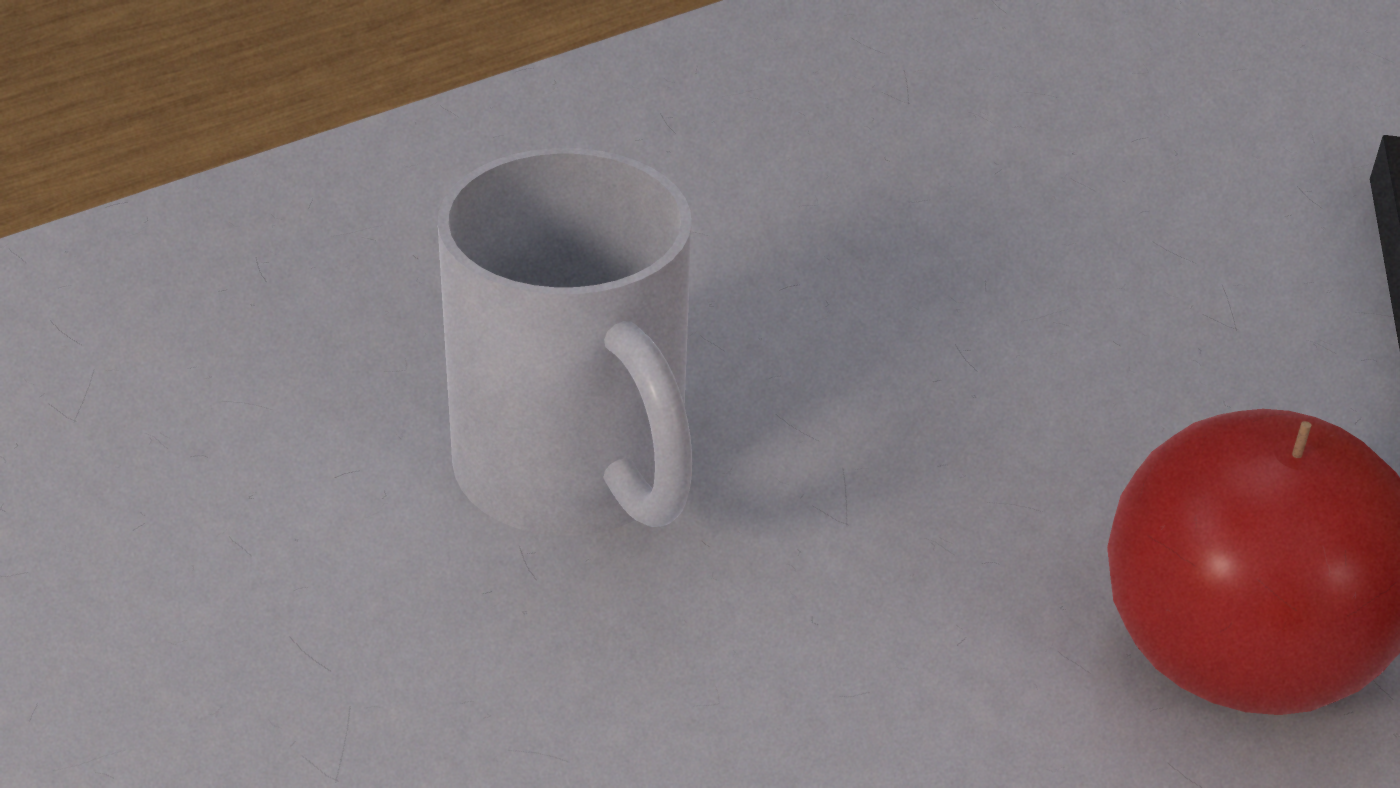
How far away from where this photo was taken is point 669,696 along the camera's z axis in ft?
1.755

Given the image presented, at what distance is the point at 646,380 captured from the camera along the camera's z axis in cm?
52.1

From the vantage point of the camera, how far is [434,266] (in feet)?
2.227

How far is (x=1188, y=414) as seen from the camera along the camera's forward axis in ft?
2.076

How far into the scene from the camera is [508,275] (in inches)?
23.45

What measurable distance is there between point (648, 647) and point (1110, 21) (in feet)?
1.316

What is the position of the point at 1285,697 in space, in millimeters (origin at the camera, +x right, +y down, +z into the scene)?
(149, 77, 505)

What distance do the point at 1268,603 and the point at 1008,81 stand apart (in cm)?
34.3

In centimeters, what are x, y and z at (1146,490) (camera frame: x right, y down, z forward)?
(11.6, 2.5, 51.8)

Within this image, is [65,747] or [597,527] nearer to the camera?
[65,747]

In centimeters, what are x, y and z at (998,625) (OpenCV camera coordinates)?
(8.4, 6.5, 55.9)

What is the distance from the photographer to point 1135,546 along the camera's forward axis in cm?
51.4

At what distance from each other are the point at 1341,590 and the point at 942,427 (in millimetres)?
162

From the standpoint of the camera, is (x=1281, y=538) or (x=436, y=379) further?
(x=436, y=379)

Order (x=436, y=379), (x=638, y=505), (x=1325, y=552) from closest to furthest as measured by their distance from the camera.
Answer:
1. (x=1325, y=552)
2. (x=638, y=505)
3. (x=436, y=379)

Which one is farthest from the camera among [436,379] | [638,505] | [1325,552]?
[436,379]

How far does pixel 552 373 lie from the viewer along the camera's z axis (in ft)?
1.775

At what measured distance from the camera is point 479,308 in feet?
1.760

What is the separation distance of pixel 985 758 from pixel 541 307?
0.167 meters

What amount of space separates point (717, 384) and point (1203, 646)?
0.193m

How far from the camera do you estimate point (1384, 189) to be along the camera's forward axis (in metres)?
0.713

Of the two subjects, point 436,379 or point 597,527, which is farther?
point 436,379

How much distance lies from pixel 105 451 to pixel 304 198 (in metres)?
0.142
